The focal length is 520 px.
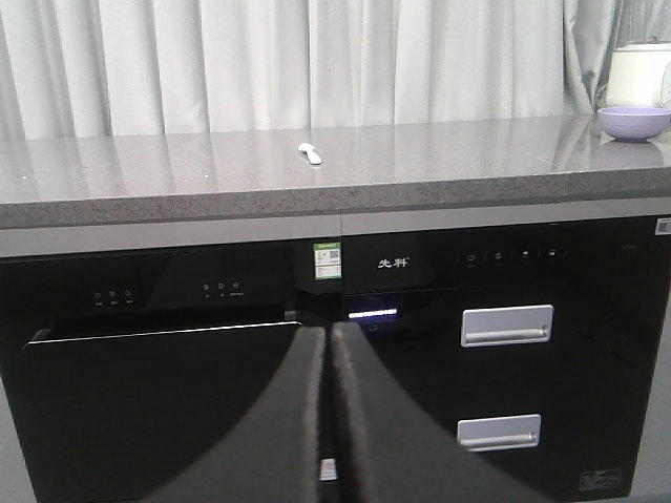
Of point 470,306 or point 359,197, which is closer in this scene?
point 359,197

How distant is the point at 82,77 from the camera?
4.383ft

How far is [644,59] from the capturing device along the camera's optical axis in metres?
1.266

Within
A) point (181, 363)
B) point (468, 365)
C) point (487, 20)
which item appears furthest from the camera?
point (487, 20)

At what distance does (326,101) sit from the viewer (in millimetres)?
1393

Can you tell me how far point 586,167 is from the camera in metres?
0.875

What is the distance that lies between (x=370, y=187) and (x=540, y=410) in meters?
0.570

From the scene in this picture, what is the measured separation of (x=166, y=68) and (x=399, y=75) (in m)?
0.604

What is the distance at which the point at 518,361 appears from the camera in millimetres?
995

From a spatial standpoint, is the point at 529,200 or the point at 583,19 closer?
the point at 529,200

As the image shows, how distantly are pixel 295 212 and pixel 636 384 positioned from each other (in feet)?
2.430

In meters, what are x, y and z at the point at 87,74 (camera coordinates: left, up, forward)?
(0.639, 0.458, 1.337)

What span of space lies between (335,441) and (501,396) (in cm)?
98.8

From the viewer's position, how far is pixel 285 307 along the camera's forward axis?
2.972 feet

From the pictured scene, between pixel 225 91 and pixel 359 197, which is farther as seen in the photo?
pixel 225 91

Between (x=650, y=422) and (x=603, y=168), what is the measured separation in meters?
0.553

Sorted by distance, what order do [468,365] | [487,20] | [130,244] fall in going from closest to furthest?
[130,244] → [468,365] → [487,20]

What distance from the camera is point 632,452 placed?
1.106 m

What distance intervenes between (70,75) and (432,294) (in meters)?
1.076

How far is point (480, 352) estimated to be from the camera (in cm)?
97.9

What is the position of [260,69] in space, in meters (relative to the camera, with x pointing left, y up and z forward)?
(0.195, 0.474, 1.357)

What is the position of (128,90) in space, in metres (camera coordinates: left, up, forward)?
(0.535, 0.416, 1.343)

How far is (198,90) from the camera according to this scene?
136.0cm
